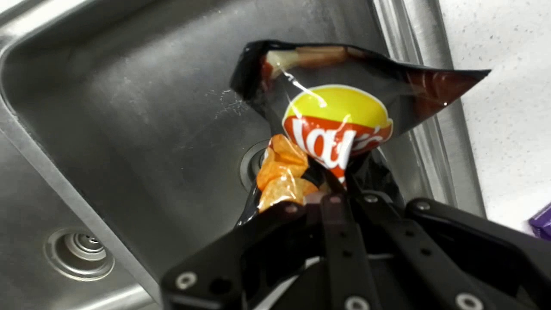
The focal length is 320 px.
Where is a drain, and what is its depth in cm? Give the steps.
Location: (79, 257)
Opposite edges: (54, 232), (100, 278)
Size in pixels = sqrt((100 - 54)^2 + (278 - 232)^2) = 65 px
True size: about 12.2 cm
Distance = focal length * true size / size in pixels = 320 * 12.2 / 65 = 60.1 cm
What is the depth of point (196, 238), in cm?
53.1
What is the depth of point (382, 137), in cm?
14.0
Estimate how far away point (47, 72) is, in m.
0.35
